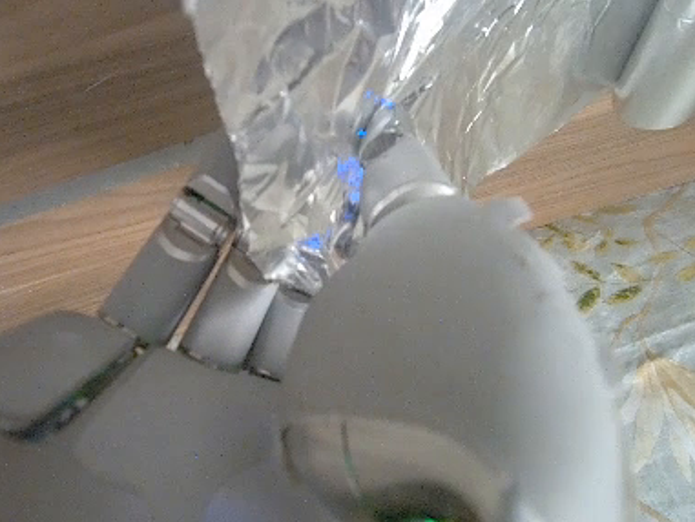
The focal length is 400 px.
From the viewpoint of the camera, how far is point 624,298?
18.43 inches

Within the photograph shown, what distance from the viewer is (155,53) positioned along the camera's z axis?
0.797ft

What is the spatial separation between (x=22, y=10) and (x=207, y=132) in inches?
4.78

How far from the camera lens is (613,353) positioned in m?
0.435

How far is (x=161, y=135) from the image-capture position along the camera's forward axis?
0.934 ft

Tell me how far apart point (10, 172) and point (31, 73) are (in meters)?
0.080

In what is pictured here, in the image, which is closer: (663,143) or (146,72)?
(146,72)

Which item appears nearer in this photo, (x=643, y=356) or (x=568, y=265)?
(x=643, y=356)

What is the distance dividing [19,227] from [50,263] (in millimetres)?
49

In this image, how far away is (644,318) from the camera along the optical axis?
451mm

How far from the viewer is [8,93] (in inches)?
9.02

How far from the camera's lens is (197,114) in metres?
0.283

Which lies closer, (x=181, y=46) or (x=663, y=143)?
(x=181, y=46)

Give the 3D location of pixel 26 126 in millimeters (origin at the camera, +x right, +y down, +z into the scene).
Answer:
(-213, -82, 246)

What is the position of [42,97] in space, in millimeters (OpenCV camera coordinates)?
(-194, -96, 238)

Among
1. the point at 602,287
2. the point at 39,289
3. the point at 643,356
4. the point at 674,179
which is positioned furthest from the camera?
the point at 674,179

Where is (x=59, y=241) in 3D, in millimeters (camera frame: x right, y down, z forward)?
(-253, -16, 326)

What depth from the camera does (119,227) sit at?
33.5 centimetres

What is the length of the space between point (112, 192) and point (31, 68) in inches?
3.94

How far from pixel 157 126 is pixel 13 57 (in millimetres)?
87

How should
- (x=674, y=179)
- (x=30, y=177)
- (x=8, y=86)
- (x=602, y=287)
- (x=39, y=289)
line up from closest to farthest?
(x=8, y=86)
(x=30, y=177)
(x=39, y=289)
(x=602, y=287)
(x=674, y=179)

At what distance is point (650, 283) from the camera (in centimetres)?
47.4

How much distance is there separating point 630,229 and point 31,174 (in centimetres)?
61.4
